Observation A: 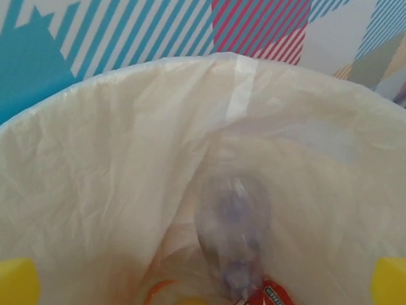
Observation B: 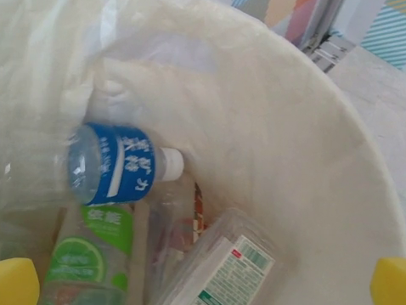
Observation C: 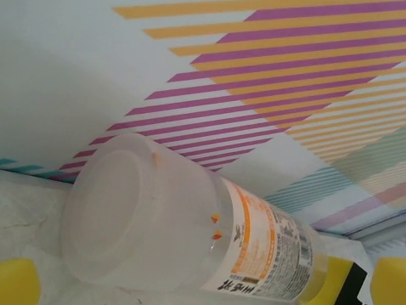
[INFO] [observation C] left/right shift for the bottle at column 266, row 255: right by 29 mm
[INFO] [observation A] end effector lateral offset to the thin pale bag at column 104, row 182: left by 65 mm
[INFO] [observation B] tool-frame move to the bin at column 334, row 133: right by 62 mm, up by 10 mm and forward by 78 mm
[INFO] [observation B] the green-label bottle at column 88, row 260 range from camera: 220 mm
